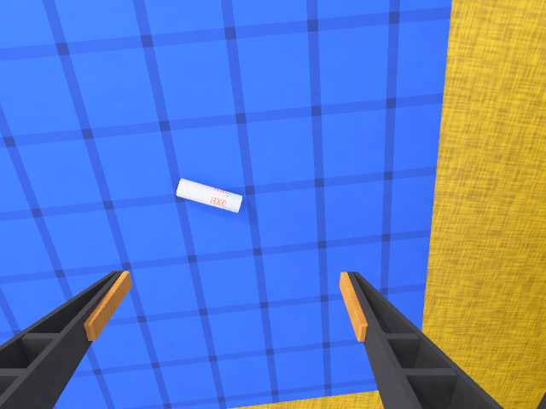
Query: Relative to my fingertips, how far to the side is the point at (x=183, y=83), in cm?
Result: left by 5.1
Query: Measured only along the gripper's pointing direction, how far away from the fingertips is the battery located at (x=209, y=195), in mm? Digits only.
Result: 151
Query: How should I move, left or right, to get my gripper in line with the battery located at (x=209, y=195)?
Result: left
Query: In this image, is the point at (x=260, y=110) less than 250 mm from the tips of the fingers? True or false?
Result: True
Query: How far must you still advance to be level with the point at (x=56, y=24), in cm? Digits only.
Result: 16.1
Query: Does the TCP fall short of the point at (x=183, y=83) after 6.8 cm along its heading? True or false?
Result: True
